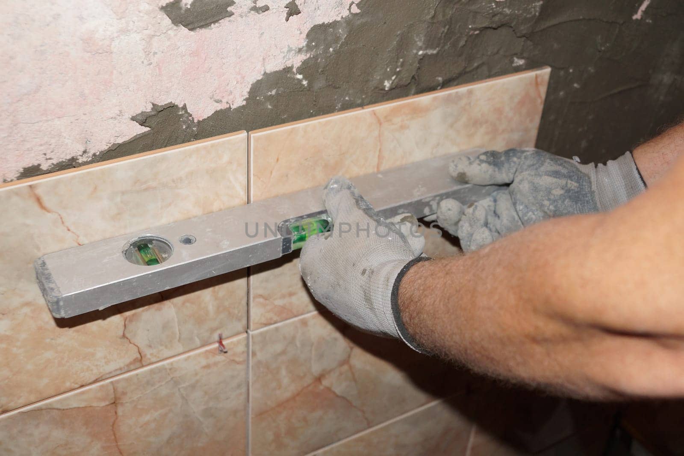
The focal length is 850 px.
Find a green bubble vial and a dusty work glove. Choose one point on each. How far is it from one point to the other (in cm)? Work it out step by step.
Green bubble vial: pixel (308, 229), depth ~ 79.4 cm
Dusty work glove: pixel (533, 192), depth ~ 81.6 cm
Gap across the image ~ 21.7 cm
Depth gap = 81.6 - 79.4 = 2.2 cm
Distance = sqrt(gap across the image**2 + depth gap**2) = sqrt(21.7**2 + 2.2**2) = 21.8 cm
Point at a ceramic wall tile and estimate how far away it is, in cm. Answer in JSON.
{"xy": [379, 152], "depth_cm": 84.8}
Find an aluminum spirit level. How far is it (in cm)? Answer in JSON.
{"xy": [226, 240], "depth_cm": 74.2}
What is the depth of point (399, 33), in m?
0.796
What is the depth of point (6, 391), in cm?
75.2
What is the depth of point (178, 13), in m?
0.685
